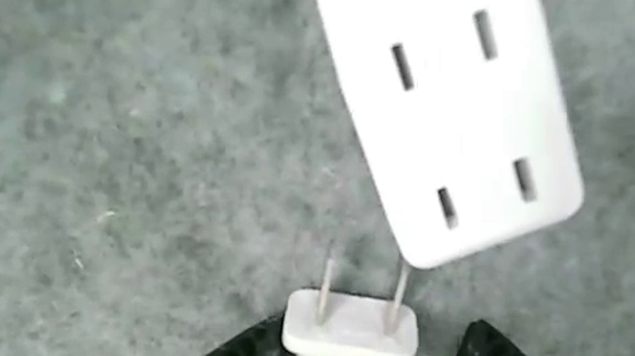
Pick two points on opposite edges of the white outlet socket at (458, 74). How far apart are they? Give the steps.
Real size ≈ 3.0 cm
Edge pixels: (348, 106), (551, 48)
Apparent size = sqrt((551 - 348)^2 + (106 - 48)^2) = 211 px
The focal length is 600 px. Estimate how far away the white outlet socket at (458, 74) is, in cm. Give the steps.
Depth = focal length * real size / apparent size = 600 * 3.0 / 211 = 8.5 cm
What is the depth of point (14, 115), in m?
0.10
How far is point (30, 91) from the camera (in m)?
0.10
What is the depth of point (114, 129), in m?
0.10
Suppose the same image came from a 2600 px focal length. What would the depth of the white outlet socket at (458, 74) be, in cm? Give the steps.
Depth = focal length * real size / apparent size = 2600 * 3.0 / 211 = 37.0 cm
